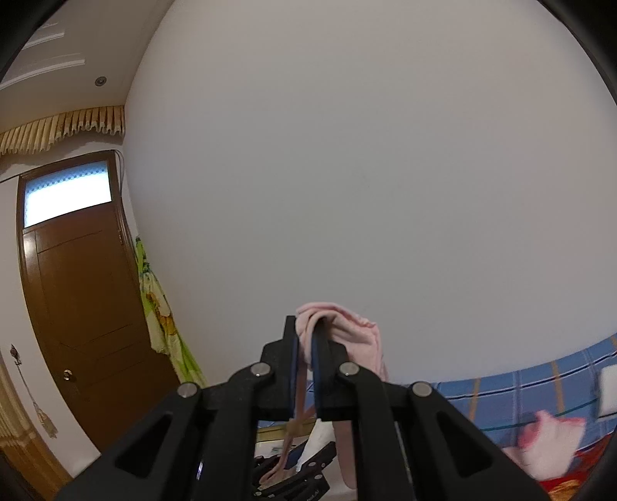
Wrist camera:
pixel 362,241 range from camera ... 37.9 centimetres
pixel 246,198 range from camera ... 51.5 centimetres
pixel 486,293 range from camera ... 26.5 centimetres
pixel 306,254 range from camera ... 46.0 centimetres
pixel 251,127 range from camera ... 44.5 centimetres
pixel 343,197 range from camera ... 37.5 centimetres
